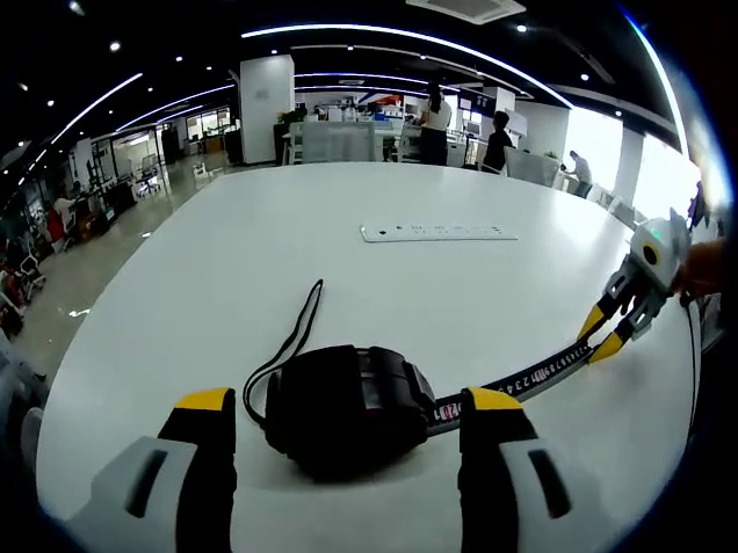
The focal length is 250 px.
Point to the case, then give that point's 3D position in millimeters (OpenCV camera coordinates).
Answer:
[347, 406], at (-8, 49, 84)

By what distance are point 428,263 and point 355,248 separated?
9.9 cm

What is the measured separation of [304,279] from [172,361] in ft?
0.557

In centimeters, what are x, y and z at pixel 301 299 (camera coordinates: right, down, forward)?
(-7.0, 2.4, 24.4)

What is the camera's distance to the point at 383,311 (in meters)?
0.238

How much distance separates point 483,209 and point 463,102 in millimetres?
3414

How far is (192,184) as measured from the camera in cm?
317.3

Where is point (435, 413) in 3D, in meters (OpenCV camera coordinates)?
(0.047, 0.095, 0.147)

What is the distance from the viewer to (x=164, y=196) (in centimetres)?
284.3

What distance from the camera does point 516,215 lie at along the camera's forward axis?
0.518 m

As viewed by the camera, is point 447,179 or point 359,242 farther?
point 447,179

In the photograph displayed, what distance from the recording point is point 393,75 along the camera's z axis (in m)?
4.822

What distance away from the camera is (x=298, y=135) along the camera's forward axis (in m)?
2.358

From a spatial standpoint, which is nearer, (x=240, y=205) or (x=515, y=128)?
(x=240, y=205)

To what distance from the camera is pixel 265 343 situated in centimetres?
19.5

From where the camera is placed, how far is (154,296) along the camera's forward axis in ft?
0.735

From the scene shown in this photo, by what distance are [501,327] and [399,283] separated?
124mm

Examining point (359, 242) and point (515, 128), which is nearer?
point (359, 242)
